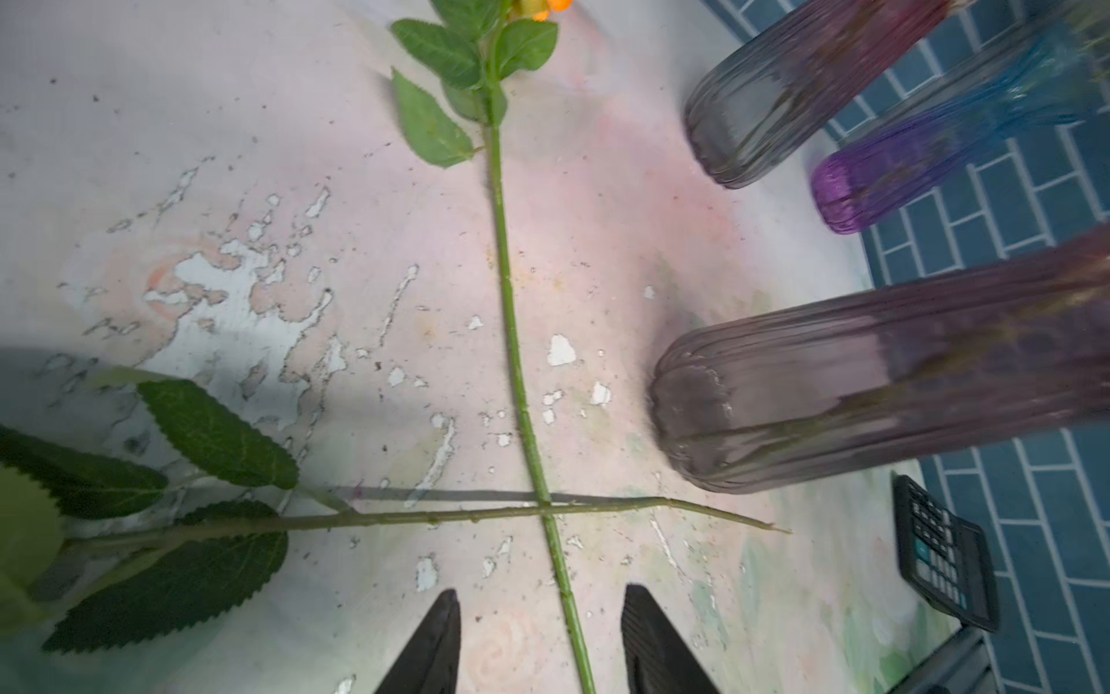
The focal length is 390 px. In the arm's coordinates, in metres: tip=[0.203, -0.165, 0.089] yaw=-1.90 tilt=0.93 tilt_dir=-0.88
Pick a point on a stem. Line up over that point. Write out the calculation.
Stem: pixel (171, 536)
Spot straight below the gripper: (418, 563)
Error right in the picture: about -0.078 m
Error up in the picture: about 0.015 m
Picture right, in the arm's axes = (cos(yaw), sin(yaw)) = (cos(-1.90), sin(-1.90)) = (-0.323, -0.946)
Picture up, in the arm's axes = (-sin(yaw), cos(yaw)) = (0.946, -0.323)
Move = error right * picture right + error up * picture up = -0.078 * (-0.323, -0.946) + 0.015 * (0.946, -0.323) = (0.039, 0.069) m
Target = tip + move = (0.203, -0.165) + (0.039, 0.069) = (0.242, -0.096) m
Distance to move = sqrt(0.039^2 + 0.069^2) = 0.079 m
Lined up before moving (within 0.02 m)? 0.079 >= 0.02, so no
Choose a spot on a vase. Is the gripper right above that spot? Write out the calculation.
Vase: pixel (957, 360)
Spot straight below the gripper: (418, 563)
Error right in the picture: about 0.172 m
Error up in the picture: about 0.076 m
Picture right, in the arm's axes = (cos(yaw), sin(yaw)) = (cos(-1.90), sin(-1.90)) = (-0.323, -0.946)
Picture up, in the arm's axes = (-sin(yaw), cos(yaw)) = (0.946, -0.323)
Move = error right * picture right + error up * picture up = 0.172 * (-0.323, -0.946) + 0.076 * (0.946, -0.323) = (0.016, -0.187) m
Target = tip + move = (0.203, -0.165) + (0.016, -0.187) = (0.219, -0.352) m
Distance to move = sqrt(0.016^2 + (-0.187)^2) = 0.188 m
Lined up (within 0.02 m)? 0.188 >= 0.02, so no
